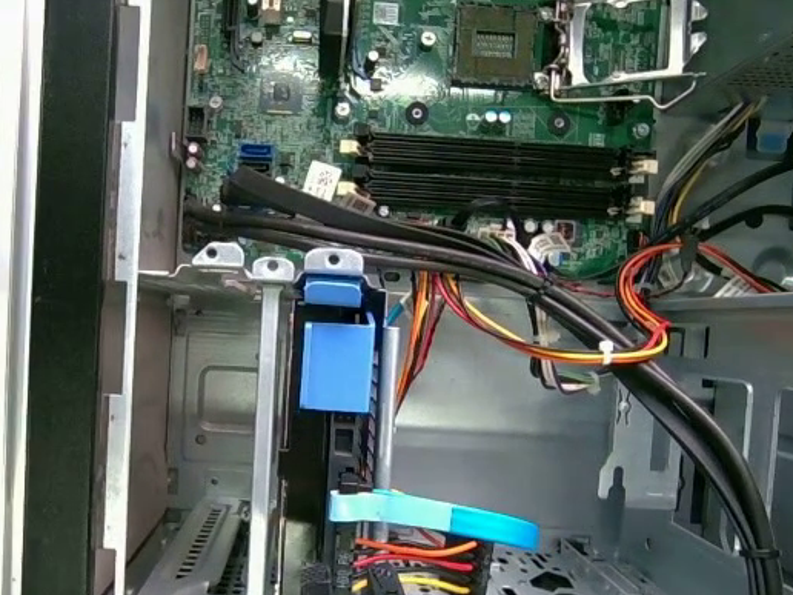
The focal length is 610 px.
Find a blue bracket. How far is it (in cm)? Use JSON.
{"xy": [378, 506], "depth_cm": 17.5}
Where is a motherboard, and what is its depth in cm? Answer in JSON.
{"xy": [381, 91], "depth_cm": 31.9}
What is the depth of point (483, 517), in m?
0.174
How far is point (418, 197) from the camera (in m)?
0.314
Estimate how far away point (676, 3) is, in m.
0.297
